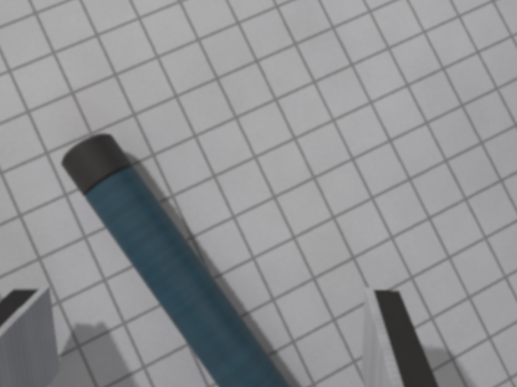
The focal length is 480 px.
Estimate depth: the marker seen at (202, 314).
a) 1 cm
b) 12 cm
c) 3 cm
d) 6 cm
b
